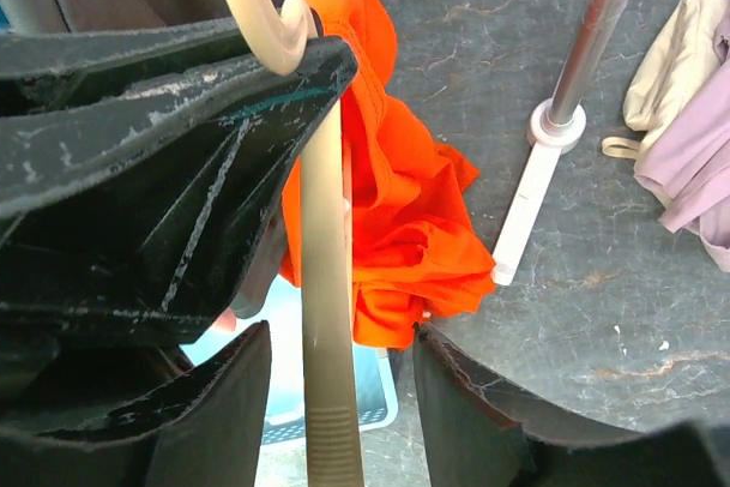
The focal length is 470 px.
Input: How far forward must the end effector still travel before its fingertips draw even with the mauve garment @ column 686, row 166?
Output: 27.7cm
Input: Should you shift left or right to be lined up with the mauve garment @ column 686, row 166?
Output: right
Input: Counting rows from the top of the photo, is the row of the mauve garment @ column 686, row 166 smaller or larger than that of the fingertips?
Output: smaller
